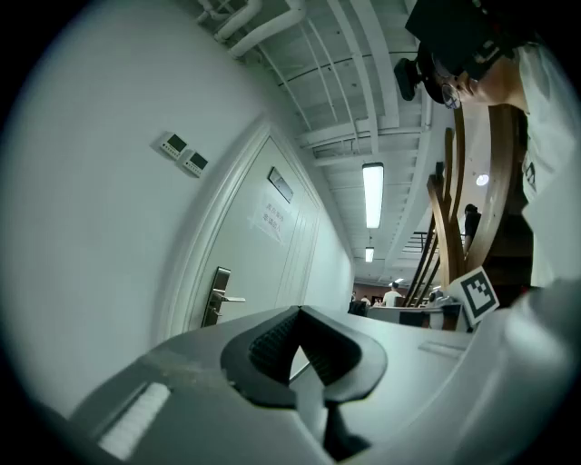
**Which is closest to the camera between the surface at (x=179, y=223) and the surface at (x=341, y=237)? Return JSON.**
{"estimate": "surface at (x=179, y=223)"}

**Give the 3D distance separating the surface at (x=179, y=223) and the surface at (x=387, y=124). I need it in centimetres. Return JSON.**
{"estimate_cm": 152.5}

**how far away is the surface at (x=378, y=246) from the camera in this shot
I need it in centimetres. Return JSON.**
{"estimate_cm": 296.8}

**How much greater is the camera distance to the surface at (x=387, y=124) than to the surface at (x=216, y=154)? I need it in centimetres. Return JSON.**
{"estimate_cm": 29.2}

